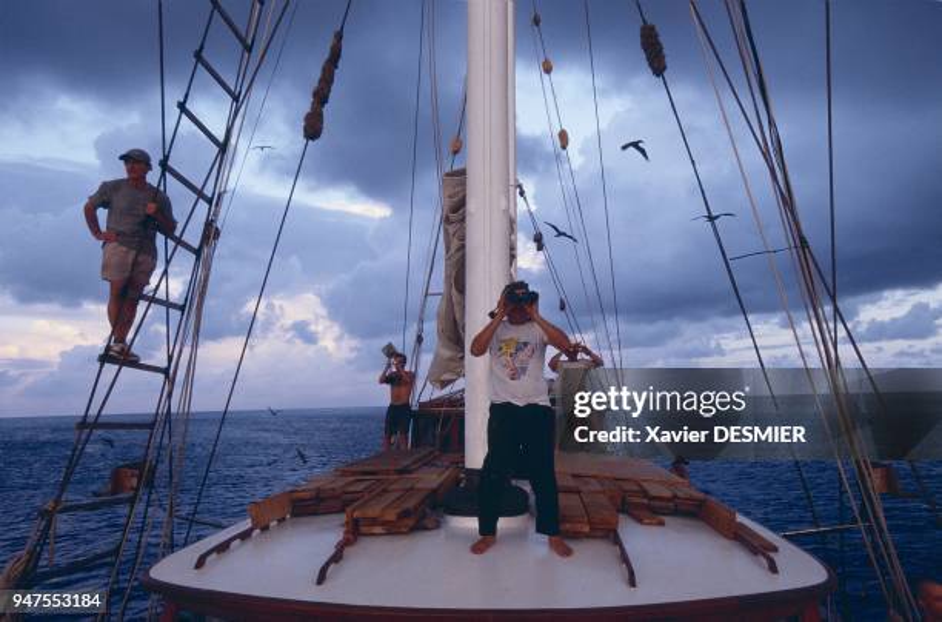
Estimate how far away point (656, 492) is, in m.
4.879
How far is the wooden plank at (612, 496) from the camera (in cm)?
494.5
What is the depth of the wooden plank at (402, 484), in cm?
526.2
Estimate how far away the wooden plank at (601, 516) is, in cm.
420.7
